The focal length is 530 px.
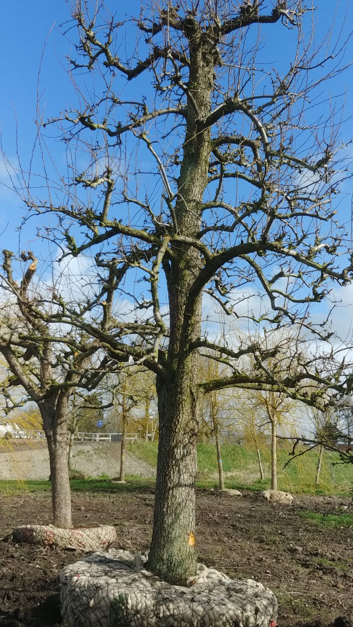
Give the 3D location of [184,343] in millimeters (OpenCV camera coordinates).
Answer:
(78, 308, 5467)

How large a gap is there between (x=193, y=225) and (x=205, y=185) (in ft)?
1.80

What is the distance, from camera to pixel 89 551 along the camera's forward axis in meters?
7.51

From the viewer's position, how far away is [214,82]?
6.48m

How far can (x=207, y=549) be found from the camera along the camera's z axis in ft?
27.6

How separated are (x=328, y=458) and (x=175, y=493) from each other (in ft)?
57.2

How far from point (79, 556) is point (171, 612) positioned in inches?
133

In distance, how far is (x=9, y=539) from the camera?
804cm

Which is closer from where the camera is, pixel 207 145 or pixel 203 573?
pixel 203 573

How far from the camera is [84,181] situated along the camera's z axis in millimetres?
5658

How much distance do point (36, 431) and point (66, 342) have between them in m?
11.9

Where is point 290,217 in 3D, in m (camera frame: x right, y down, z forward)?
(1.06, -0.90, 4.95)

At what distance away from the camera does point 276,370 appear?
567cm

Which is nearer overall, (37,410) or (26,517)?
(26,517)

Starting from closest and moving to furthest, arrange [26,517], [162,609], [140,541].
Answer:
[162,609], [140,541], [26,517]

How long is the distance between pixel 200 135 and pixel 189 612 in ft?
15.9

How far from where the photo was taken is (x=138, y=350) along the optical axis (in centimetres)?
536

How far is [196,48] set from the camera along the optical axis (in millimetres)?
6205

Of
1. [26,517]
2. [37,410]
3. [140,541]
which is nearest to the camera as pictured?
[140,541]

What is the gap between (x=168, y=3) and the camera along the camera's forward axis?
612 cm

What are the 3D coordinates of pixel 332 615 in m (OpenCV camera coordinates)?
(1.67, 3.23, 5.66)

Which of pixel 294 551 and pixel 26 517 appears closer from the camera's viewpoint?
pixel 294 551

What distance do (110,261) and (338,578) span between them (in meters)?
5.32
